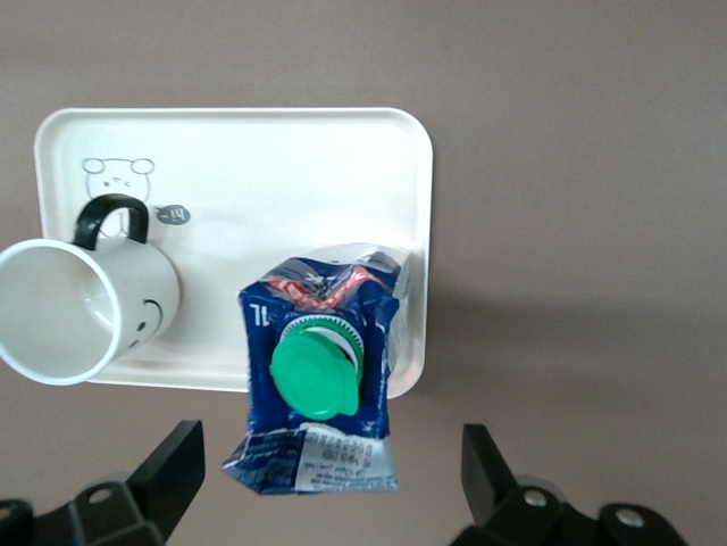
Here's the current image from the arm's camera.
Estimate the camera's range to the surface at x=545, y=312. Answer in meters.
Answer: Maybe 0.335 m.
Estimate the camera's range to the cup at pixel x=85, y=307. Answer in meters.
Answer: Maybe 0.338 m.
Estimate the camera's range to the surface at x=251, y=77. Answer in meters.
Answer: Maybe 0.328 m.
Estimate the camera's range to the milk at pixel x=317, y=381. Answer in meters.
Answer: Maybe 0.162 m.
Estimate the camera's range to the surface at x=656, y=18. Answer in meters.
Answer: Maybe 0.296 m.
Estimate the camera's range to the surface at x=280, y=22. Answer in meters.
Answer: Maybe 0.320 m.
